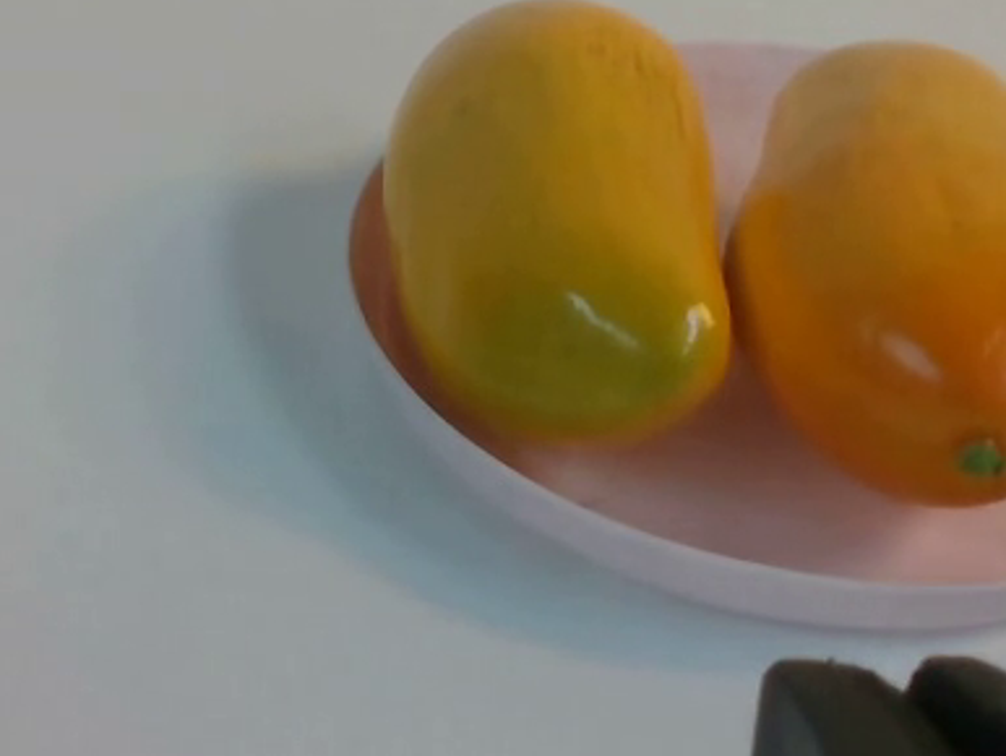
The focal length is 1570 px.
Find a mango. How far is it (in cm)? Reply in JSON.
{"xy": [551, 183], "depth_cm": 28.4}
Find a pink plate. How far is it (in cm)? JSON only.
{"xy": [723, 514], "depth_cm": 29.4}
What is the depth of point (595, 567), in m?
0.290
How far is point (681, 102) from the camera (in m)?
0.306
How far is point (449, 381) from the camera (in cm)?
29.8
